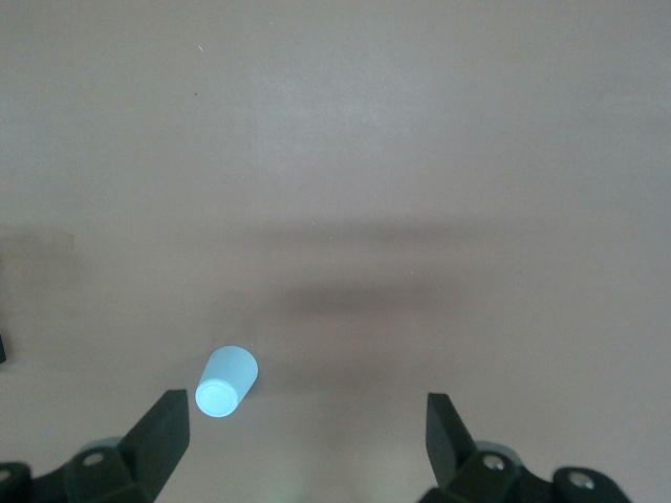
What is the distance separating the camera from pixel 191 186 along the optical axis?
1.801ft

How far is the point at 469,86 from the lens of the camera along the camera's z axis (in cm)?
51.7

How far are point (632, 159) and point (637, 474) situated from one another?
0.49 meters

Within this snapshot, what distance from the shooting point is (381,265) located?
57.0 centimetres

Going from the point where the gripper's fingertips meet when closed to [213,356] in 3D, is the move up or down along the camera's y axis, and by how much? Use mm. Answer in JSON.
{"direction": "down", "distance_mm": 90}

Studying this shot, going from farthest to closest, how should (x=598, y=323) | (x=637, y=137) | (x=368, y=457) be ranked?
(x=368, y=457) → (x=598, y=323) → (x=637, y=137)

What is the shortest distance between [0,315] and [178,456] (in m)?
0.63

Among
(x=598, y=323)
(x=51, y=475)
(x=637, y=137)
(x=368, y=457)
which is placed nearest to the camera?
(x=51, y=475)

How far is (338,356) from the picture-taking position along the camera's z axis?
0.60 m

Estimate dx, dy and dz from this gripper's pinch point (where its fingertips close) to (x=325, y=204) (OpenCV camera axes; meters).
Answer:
(-0.006, -0.125, 0.389)

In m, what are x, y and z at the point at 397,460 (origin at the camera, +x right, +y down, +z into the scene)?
(0.094, 0.328, 0.638)

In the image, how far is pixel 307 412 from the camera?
2.039 ft

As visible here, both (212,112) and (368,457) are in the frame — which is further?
(368,457)

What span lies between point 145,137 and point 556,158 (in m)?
0.55

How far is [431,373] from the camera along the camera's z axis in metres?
0.60

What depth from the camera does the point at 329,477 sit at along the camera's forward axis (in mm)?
646

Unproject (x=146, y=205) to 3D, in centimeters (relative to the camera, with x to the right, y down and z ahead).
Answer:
(-26.4, -6.5, 55.5)

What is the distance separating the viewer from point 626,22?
0.50m

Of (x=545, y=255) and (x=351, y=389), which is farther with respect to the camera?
(x=351, y=389)

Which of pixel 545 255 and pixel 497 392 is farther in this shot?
pixel 497 392

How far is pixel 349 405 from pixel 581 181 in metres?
0.46

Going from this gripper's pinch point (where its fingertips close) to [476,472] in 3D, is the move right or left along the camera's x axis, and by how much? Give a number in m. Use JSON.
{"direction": "right", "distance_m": 0.046}

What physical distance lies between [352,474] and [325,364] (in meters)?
0.20

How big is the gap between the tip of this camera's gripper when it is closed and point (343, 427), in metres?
0.51

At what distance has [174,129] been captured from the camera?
0.53 meters

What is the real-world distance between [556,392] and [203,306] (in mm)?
541

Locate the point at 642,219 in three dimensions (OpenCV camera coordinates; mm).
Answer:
(417, -46, 551)
